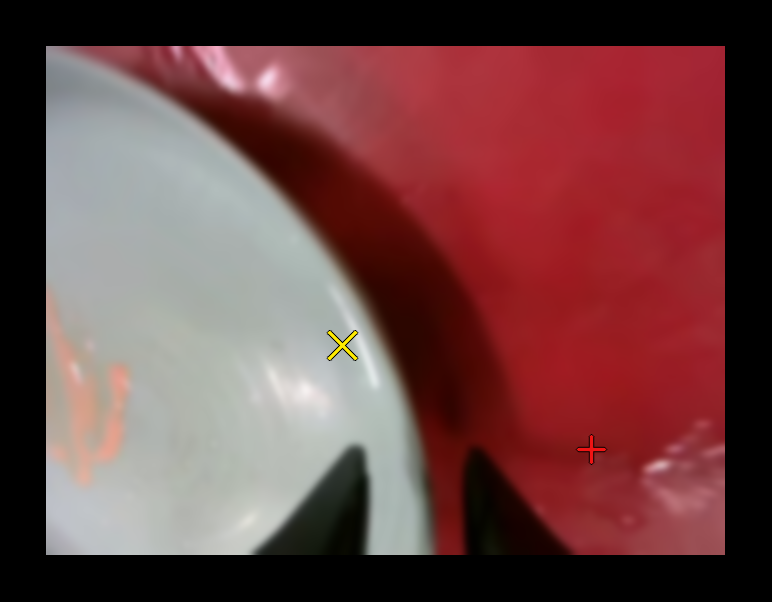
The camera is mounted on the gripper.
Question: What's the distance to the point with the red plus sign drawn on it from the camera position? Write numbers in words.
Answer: Ninety-six millimetres.

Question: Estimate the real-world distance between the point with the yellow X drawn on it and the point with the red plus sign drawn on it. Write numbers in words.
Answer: Sixty millimetres.

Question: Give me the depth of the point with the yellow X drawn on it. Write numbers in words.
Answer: One hundred eight millimetres.

